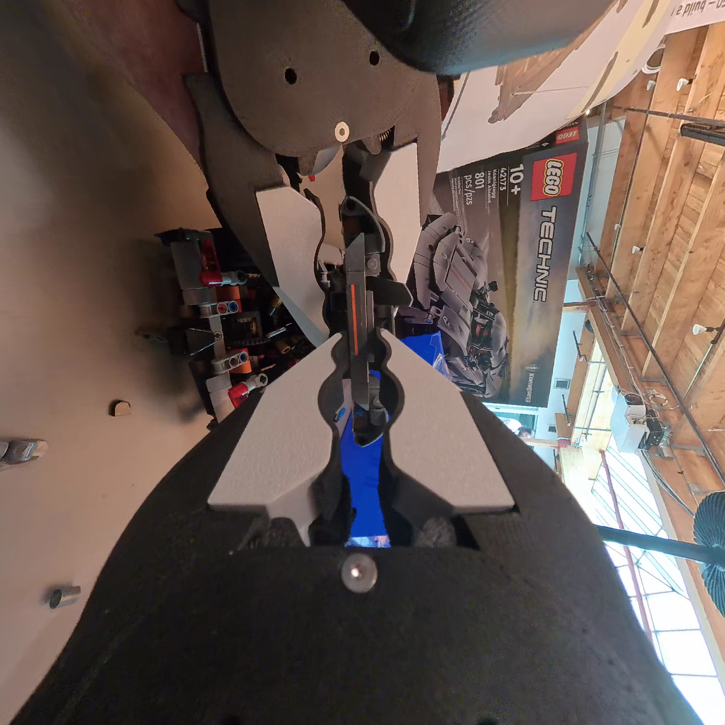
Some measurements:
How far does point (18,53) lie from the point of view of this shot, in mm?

Roughly 127mm from the viewpoint.

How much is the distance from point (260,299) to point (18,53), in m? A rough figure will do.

About 0.14m apart.

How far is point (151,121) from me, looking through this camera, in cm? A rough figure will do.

I'd say 17cm.

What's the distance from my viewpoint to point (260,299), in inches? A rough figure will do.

About 8in from the camera.

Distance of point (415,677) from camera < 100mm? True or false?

true

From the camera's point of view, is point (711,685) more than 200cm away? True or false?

true

